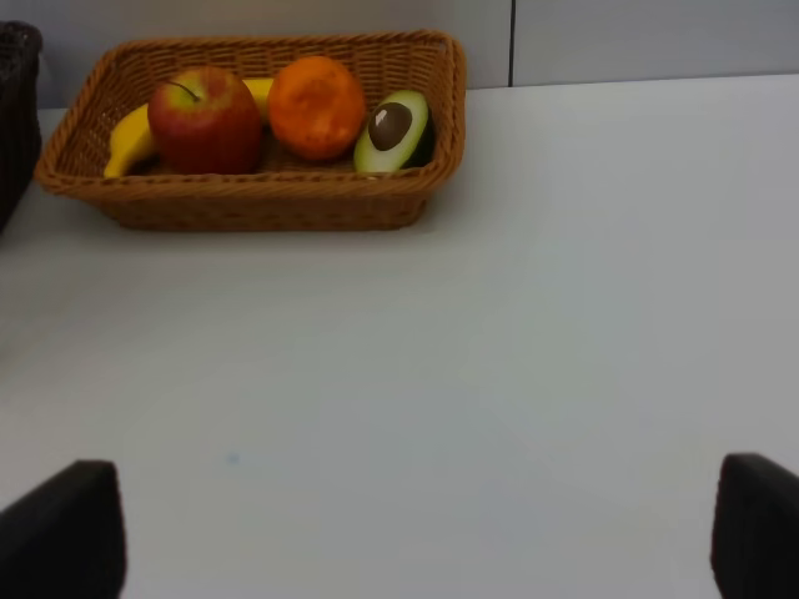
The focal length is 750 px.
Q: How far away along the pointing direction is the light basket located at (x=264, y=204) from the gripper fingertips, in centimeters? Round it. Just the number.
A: 40
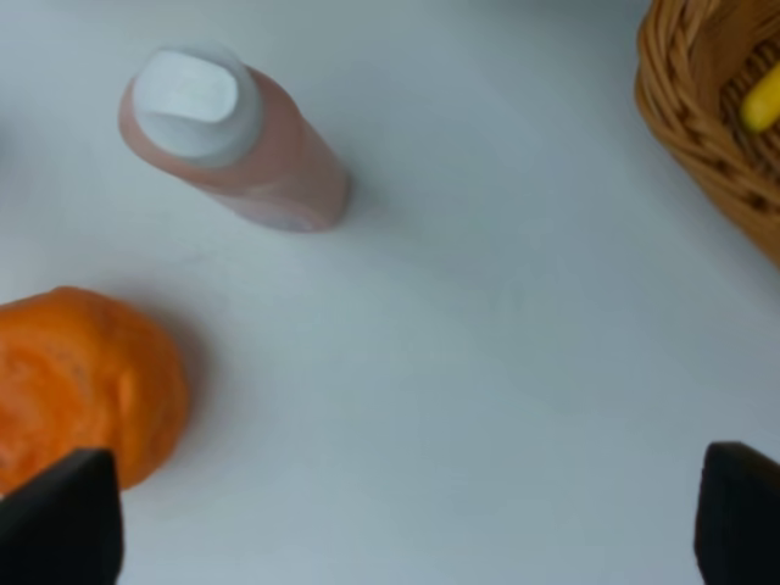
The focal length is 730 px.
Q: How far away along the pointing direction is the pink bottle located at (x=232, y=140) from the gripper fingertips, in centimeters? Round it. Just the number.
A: 7
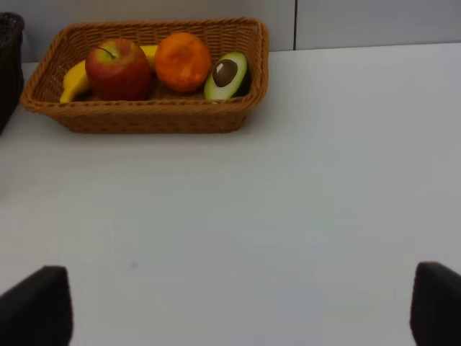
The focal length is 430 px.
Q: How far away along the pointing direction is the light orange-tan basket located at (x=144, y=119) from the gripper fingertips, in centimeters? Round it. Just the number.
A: 41
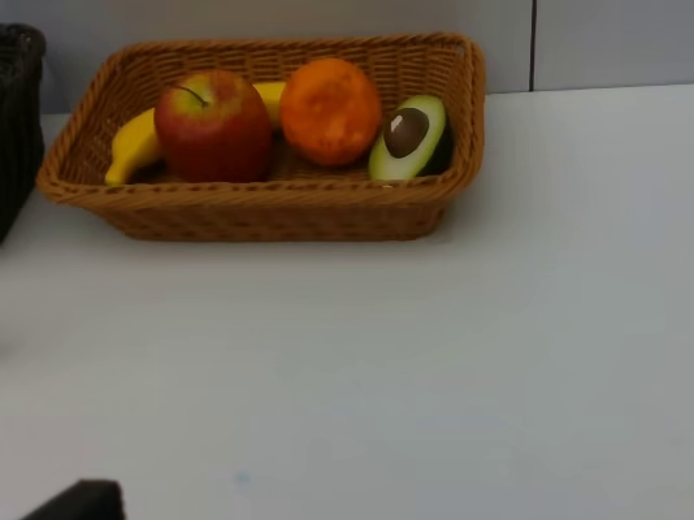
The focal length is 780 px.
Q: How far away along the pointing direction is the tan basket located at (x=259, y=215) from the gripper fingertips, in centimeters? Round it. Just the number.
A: 41
